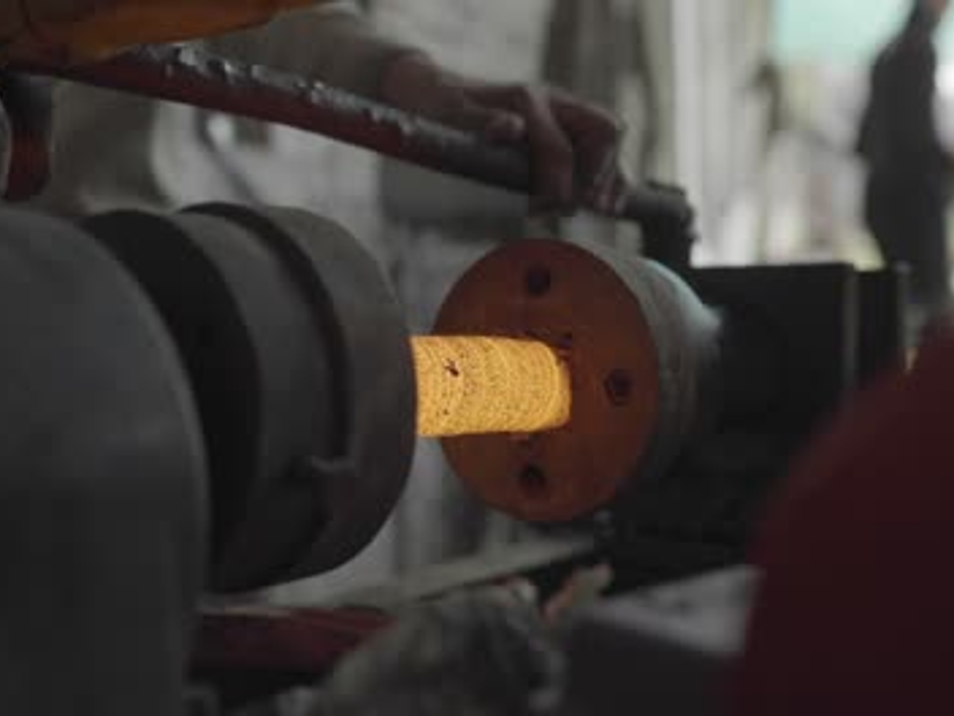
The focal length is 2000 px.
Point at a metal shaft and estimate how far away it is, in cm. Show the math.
Location: (332, 117)
Endpoints: (23, 69), (689, 210)
Size in pixels = sqrt((689 - 23)**2 + (210 - 69)**2) = 681 px
Actual size ~ 44.3 cm
Depth = focal length * actual size / size in pixels = 2000 * 44.3 / 681 = 130.1 cm
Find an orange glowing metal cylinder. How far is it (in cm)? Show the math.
Location: (489, 386)
Endpoints: (416, 381), (567, 391)
Size in pixels = sqrt((567 - 416)**2 + (391 - 381)**2) = 151 px
Actual size ~ 9.7 cm
Depth = focal length * actual size / size in pixels = 2000 * 9.7 / 151 = 128.5 cm
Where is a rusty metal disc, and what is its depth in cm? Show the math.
Location: (594, 364)
Endpoints: (554, 242), (567, 519)
Size in pixels = sqrt((567 - 554)**2 + (519 - 242)**2) = 277 px
Actual size ~ 18.9 cm
Depth = focal length * actual size / size in pixels = 2000 * 18.9 / 277 = 136.5 cm
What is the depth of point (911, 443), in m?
0.82
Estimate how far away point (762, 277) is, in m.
1.58
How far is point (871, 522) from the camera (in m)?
0.81
